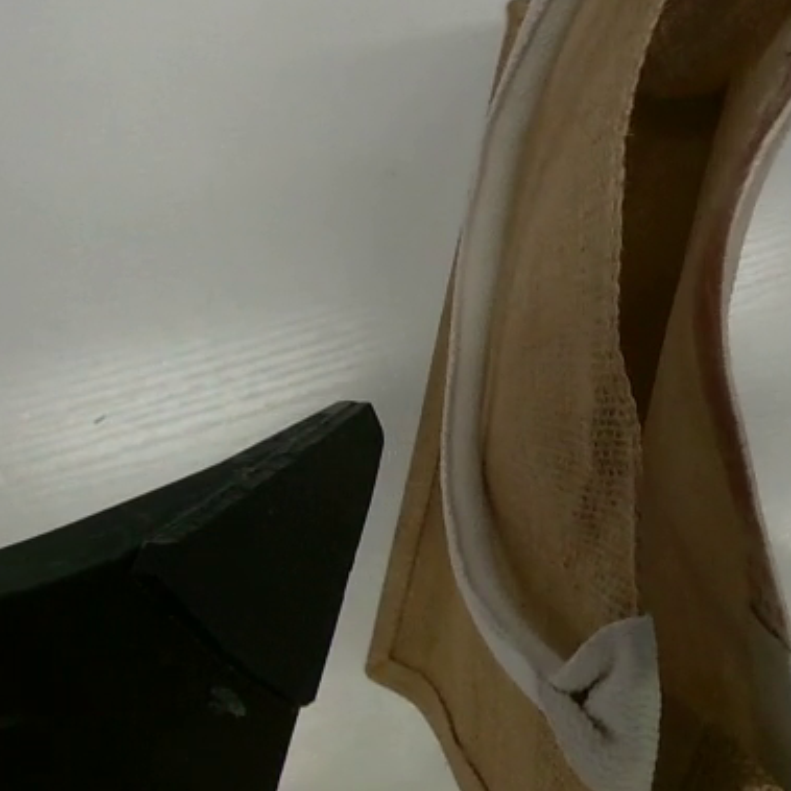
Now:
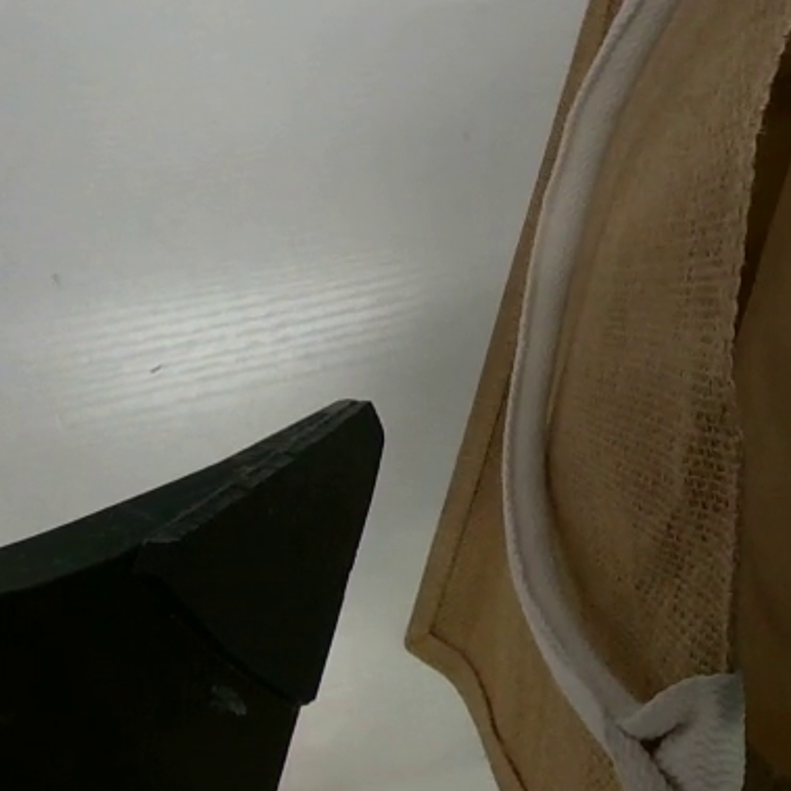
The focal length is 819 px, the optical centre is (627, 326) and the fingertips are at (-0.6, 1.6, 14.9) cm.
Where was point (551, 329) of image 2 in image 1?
[479, 339]
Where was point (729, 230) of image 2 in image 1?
[608, 221]
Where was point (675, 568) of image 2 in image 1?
[593, 537]
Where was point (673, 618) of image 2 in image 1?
[595, 583]
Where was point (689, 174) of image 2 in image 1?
[578, 179]
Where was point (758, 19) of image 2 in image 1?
[626, 39]
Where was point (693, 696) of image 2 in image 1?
[611, 641]
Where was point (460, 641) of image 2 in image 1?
[419, 663]
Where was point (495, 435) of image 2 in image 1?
[438, 454]
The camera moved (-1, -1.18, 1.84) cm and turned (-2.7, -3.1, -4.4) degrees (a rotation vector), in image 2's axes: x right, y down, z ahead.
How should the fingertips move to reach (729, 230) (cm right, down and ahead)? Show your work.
Same point in image 1: (608, 221)
Lens distortion: small
Corrected for the turn = (608, 221) rotated by (2.7, 3.1, 4.4) degrees = (662, 182)
Shift in x = 662 - 729 = -67 px
Pixels from centre = 662 - 627 = 35 px
Depth = (focal length * move right - pixels from centre * move ahead) / shift = (819 * (-1) - 35 * 1.84) / (-67) = (-819 - 64.4) / (-67) = -883.4 / (-67) = 13.2 cm
Right of the camera = (x - centre x) * depth / focal length = (729 - 627) * 13.2 / 819 = 1.6 cm
Down from the camera = (y - centre y) * depth / focal length = (230 - 326) * 13.2 / 819 = -1.5 cm
Offset = (right, down, depth) - fingertips = (1.6, -1.5, 13.2) - (-0.6, 1.6, 14.9) = (2.2, -3.1, -1.7) cm
Between the fingers? no
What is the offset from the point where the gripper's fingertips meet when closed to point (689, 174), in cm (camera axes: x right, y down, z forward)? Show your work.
Same point in image 1: (578, 179)
Lens distortion: small
Corrected for the turn = (578, 179) rotated by (2.7, 3.1, 4.4) degrees = (635, 137)
Shift in x = 635 - 689 = -54 px
Pixels from centre = 635 - 627 = 8 px
Depth = (focal length * move right - pixels from centre * move ahead) / shift = (819 * (-1) - 8 * 1.84) / (-54) = (-819 - 14.72) / (-54) = -833.72 / (-54) = 15.4 cm
Right of the camera = (x - centre x) * depth / focal length = (689 - 627) * 15.4 / 819 = 1.2 cm
Down from the camera = (y - centre y) * depth / focal length = (174 - 326) * 15.4 / 819 = -2.9 cm
Offset = (right, down, depth) - fingertips = (1.2, -2.9, 15.4) - (-0.6, 1.6, 14.9) = (1.8, -4.5, 0.5) cm
Between the fingers? no
